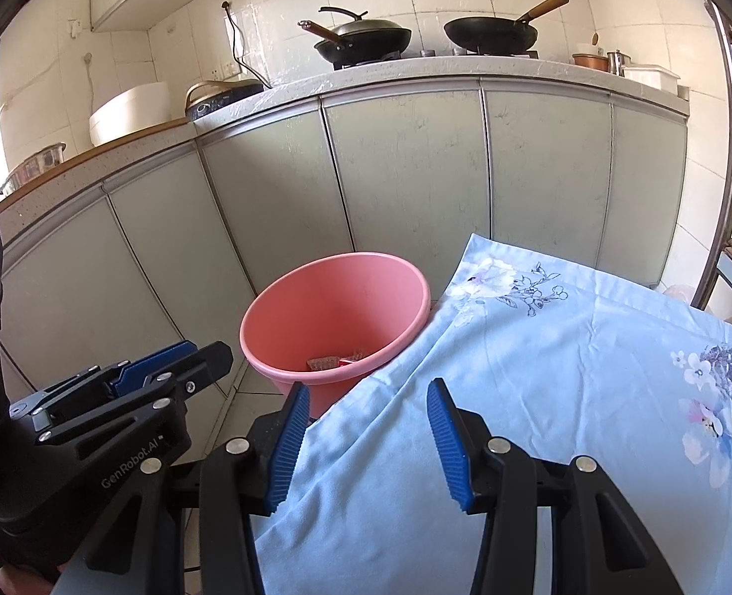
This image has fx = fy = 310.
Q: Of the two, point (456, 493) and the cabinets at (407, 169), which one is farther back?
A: the cabinets at (407, 169)
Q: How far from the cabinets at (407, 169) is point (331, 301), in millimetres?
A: 455 millimetres
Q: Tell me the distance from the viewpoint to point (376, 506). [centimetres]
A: 17.1 centimetres
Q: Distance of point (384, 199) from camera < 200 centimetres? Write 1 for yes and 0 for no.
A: 1
